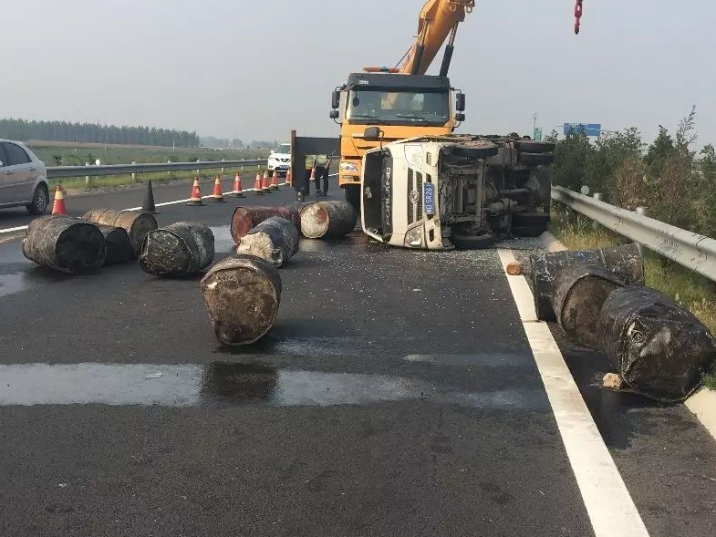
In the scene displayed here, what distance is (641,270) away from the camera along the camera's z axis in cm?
818

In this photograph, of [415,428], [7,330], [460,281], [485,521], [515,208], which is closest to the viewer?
[485,521]

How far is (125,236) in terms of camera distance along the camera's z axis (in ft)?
40.1

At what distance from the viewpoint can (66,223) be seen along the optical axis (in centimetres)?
1120

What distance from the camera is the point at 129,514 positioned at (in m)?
3.97

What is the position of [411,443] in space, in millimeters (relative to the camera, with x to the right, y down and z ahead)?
(284, 921, 4922)

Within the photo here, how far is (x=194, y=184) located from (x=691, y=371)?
20731 mm

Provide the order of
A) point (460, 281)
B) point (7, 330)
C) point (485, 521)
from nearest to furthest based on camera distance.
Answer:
point (485, 521), point (7, 330), point (460, 281)

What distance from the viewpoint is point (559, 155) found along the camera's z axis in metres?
23.5

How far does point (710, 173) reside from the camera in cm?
1001

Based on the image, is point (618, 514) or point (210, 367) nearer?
point (618, 514)

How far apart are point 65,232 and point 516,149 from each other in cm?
785

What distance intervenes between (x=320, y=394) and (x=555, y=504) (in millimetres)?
2164

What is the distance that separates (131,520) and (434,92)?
15.8 meters

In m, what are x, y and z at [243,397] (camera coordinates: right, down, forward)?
(-0.71, 0.80, 5.87)

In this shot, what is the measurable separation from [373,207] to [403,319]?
22.0 feet

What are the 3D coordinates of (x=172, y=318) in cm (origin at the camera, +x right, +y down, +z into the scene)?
(-166, 45, 850)

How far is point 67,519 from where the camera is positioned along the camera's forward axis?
3919mm

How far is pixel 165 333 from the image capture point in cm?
783

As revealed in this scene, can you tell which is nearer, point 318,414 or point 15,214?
point 318,414

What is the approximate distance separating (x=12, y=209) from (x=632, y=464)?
61.5 ft

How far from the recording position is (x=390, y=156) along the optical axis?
14.3 meters

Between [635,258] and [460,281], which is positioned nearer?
[635,258]
